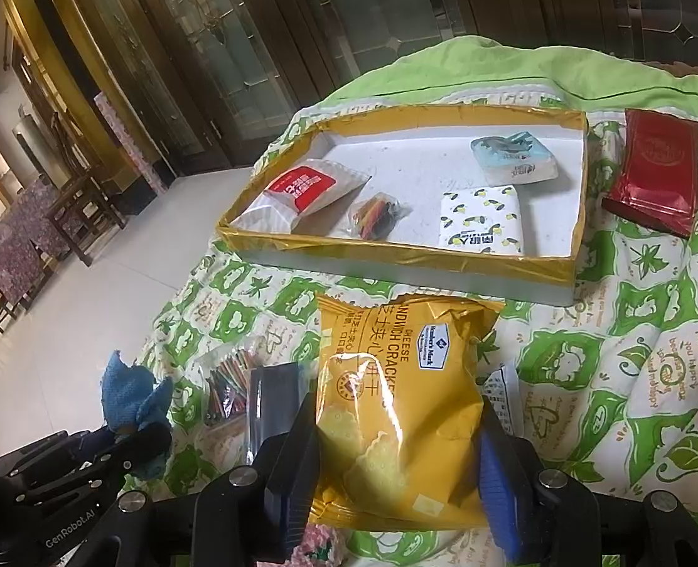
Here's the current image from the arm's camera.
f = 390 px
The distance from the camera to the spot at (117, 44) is 175.0 cm.
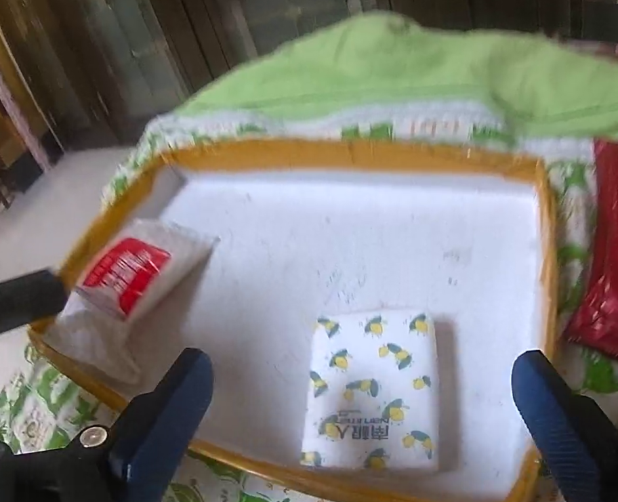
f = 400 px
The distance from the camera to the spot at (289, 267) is 24.6 cm.
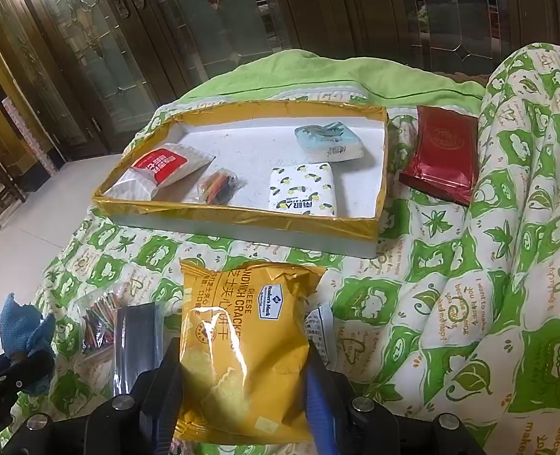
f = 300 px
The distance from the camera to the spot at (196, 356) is 9.7 cm.
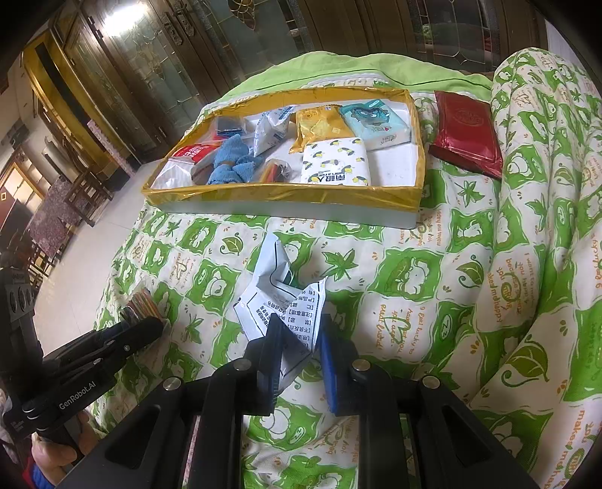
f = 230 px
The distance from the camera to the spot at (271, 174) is 20.1 cm.
